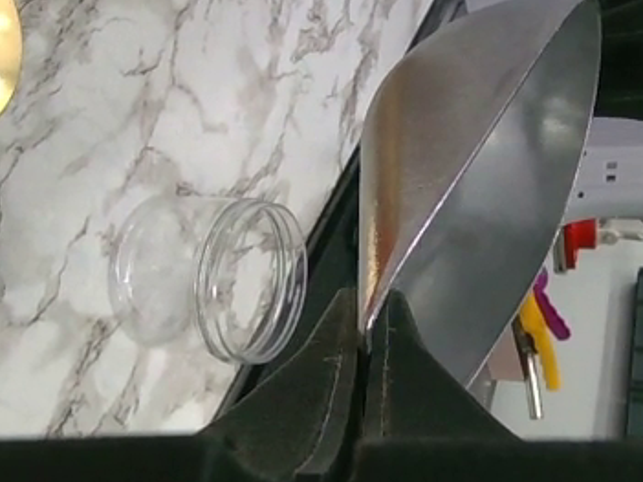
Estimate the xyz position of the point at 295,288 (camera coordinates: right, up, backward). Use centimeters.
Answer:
(-1.7, -3.4, -52.4)

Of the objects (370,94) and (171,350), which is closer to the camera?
(171,350)

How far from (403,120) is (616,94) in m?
0.098

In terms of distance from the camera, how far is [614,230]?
155.8 centimetres

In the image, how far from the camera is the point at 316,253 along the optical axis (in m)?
0.557

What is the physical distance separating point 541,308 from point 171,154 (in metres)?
0.810

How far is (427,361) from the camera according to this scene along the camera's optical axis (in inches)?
3.92

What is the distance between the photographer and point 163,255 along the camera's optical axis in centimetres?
39.5

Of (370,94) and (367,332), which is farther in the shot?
(370,94)

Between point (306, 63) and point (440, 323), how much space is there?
36.6cm

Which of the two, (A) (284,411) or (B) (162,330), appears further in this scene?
(B) (162,330)

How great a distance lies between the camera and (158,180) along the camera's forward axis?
0.386 m

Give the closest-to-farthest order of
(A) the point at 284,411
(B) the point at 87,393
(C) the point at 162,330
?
1. (A) the point at 284,411
2. (B) the point at 87,393
3. (C) the point at 162,330

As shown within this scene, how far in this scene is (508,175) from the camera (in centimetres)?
20.9

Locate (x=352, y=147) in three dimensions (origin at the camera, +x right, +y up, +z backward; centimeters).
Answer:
(2.7, 7.9, -60.4)

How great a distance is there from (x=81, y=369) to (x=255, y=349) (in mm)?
148

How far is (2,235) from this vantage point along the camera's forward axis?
305 millimetres

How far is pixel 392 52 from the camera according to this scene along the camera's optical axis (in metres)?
0.668

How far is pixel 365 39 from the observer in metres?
0.614

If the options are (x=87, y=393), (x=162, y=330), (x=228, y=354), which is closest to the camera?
(x=87, y=393)

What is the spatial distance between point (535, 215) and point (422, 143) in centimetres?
8.3

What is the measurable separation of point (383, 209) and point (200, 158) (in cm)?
29.8

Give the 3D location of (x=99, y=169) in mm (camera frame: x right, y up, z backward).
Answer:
(-103, 34, -349)
